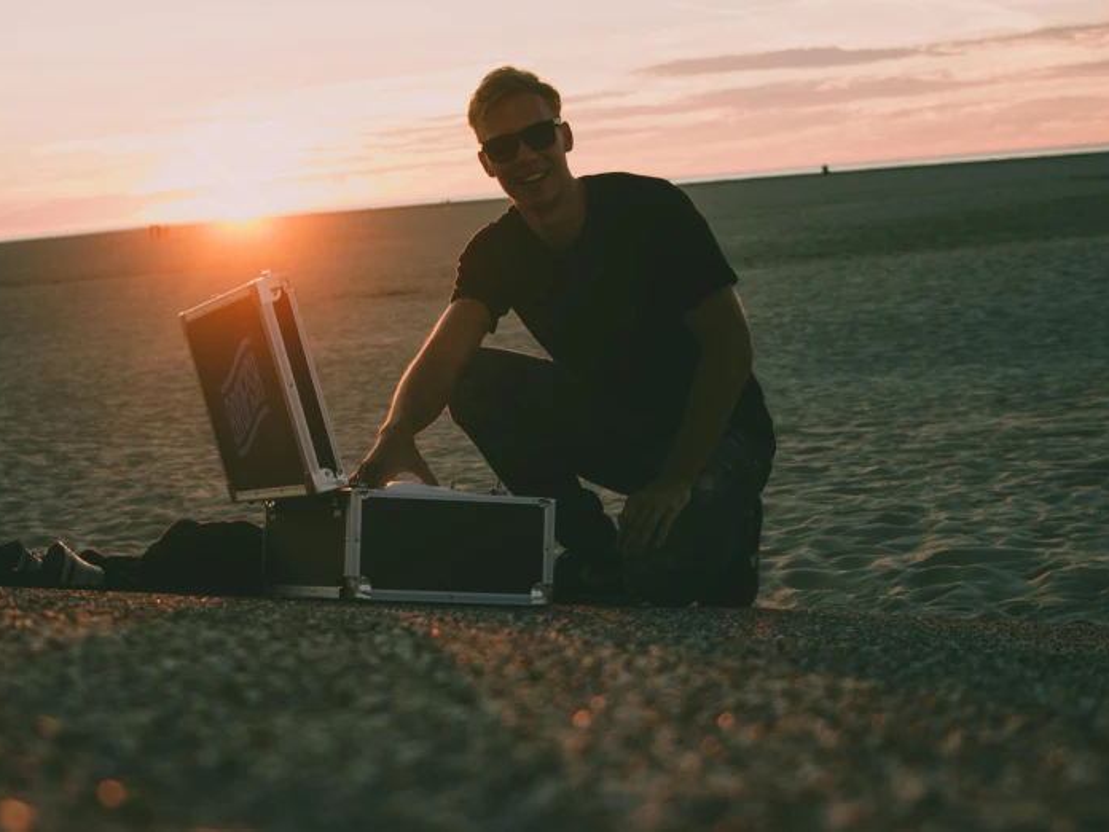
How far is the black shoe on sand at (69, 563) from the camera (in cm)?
434.4
